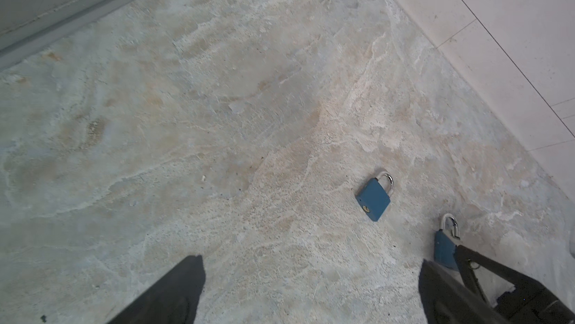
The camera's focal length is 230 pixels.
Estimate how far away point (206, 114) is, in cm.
24.5
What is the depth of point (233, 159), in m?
0.244
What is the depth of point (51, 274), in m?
0.166
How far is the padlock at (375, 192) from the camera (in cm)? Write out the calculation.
Actual span ~ 3.9 cm
Edge pixels: (366, 184), (388, 203)
Apparent span = sqrt((388 - 366)**2 + (203 - 184)**2) = 29 px
Distance from the camera = focal length * actual span / apparent span = 230 * 3.9 / 29 = 30.9 cm
